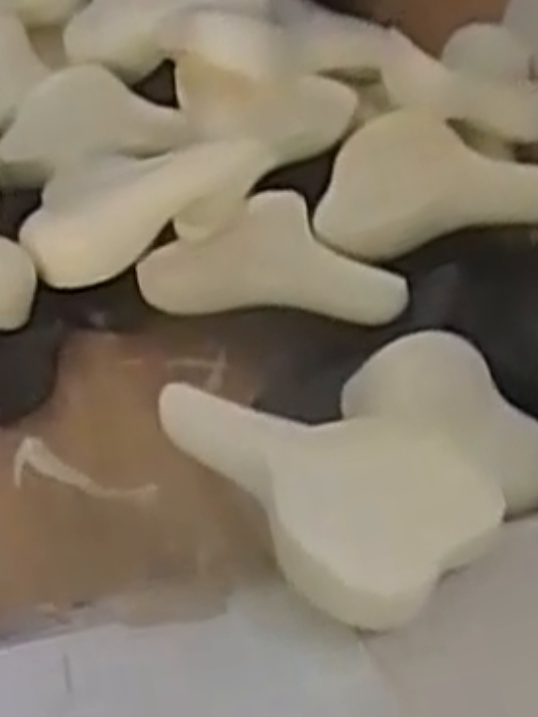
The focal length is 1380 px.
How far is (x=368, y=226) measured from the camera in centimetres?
138.6

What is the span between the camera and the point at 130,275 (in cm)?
134.5

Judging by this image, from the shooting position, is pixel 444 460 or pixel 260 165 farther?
pixel 260 165

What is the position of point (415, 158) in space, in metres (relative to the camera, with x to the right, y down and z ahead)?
(0.145, -0.200, 1.395)

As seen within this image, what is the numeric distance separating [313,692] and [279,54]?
2.636 feet

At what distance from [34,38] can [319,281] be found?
0.585 metres

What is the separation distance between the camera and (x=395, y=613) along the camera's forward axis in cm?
91.0

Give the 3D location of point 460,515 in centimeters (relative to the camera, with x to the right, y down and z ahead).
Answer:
(13.1, 10.8, 96.6)

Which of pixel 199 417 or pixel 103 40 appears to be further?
pixel 103 40

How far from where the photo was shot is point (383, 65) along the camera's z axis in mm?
1478

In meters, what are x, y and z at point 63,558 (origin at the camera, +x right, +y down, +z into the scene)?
(-0.165, 0.161, 1.096)

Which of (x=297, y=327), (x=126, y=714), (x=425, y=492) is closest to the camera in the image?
(x=126, y=714)

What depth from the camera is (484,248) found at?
53.89 inches

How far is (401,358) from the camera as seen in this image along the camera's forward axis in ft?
3.753

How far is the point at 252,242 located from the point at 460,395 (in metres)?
0.346

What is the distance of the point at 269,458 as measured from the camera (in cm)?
99.7

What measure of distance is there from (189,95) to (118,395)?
38.2cm

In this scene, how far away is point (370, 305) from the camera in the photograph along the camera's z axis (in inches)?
50.55

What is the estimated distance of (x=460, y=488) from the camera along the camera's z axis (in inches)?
38.67

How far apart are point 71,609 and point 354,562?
0.196 metres

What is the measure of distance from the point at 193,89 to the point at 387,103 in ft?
0.677

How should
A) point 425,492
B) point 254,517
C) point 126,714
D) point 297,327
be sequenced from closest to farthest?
point 126,714 → point 425,492 → point 254,517 → point 297,327

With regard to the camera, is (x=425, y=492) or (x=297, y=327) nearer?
(x=425, y=492)
